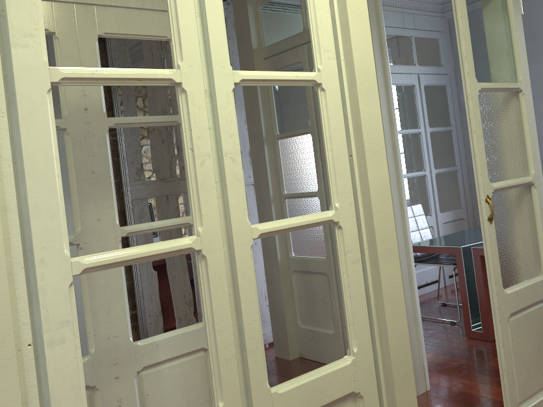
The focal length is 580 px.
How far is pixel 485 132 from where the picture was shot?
2450 mm

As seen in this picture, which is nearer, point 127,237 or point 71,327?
point 71,327

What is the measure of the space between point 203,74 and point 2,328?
0.79m

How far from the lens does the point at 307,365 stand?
4.05 metres

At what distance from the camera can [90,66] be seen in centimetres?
220

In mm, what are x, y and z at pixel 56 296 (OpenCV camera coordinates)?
(-469, 202, 1268)

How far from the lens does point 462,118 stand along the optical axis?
621 cm

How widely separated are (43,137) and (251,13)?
3112mm

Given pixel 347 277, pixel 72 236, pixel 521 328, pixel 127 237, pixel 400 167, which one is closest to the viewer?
pixel 347 277

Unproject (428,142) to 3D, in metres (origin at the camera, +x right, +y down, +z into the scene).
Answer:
(1.59, -0.63, 5.86)

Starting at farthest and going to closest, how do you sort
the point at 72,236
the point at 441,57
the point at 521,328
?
the point at 441,57 → the point at 521,328 → the point at 72,236

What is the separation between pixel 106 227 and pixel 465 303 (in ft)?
9.50

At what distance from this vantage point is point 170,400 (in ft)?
7.85

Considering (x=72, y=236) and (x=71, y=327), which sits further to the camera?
(x=72, y=236)

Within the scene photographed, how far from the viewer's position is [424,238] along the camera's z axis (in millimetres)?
5133

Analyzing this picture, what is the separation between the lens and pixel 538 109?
5.57 m

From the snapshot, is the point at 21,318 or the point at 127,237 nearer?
the point at 21,318

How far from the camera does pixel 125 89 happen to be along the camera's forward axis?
12.9 feet

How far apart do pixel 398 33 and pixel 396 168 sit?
283 centimetres

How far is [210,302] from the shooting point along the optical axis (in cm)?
152

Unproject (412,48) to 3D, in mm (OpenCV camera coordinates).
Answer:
(1438, -1581, 5799)

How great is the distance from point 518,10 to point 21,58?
229 cm

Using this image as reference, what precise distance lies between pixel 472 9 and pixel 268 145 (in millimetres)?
1966
